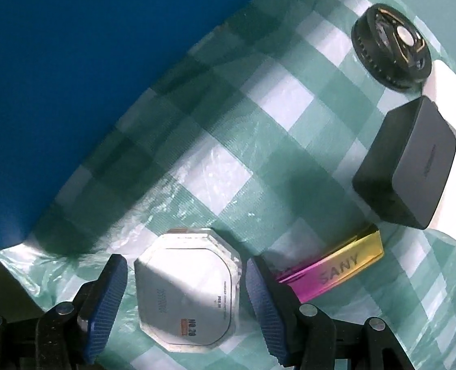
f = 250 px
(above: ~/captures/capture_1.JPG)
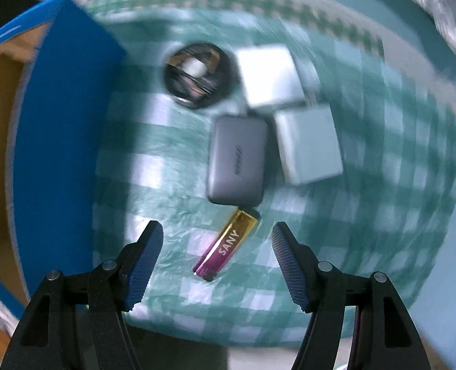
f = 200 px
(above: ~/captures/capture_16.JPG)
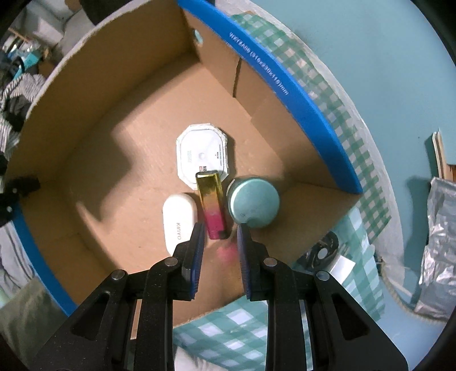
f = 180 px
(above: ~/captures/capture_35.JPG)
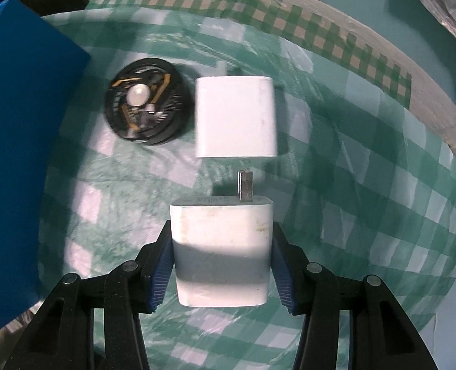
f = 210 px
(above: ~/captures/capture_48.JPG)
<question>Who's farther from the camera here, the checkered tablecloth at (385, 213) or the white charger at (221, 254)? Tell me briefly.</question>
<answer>The checkered tablecloth is the more distant one.</answer>
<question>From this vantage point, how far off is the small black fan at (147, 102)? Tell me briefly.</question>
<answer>It's 114mm away.</answer>
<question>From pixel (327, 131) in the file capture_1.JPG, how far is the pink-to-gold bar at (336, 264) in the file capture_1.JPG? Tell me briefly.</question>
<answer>My estimate is 73mm.</answer>
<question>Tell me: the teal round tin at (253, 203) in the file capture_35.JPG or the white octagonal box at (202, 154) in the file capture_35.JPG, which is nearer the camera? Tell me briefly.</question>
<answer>The teal round tin is closer.</answer>
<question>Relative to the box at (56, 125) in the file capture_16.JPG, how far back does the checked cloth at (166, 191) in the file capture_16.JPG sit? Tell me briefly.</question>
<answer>Something like 74mm.</answer>
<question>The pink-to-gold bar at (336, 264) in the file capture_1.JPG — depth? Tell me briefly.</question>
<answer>I'd say 123mm.</answer>
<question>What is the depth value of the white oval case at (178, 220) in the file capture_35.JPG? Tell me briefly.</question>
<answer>It's roughly 170mm from the lens.</answer>
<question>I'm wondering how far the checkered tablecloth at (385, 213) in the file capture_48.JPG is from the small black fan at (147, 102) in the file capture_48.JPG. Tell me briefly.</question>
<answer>I'd say 201mm.</answer>
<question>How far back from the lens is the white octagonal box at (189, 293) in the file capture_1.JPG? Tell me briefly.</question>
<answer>That's 109mm.</answer>
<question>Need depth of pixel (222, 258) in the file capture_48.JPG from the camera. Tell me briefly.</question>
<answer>It's 101mm away.</answer>
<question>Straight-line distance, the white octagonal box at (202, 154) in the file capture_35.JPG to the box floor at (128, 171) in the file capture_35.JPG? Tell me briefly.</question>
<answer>Roughly 97mm in a straight line.</answer>
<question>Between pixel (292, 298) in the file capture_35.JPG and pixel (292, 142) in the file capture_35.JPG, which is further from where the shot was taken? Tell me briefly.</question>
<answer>Probably pixel (292, 142) in the file capture_35.JPG.</answer>
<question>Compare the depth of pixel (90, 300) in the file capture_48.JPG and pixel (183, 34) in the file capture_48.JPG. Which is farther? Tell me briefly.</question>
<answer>Farther: pixel (183, 34) in the file capture_48.JPG</answer>
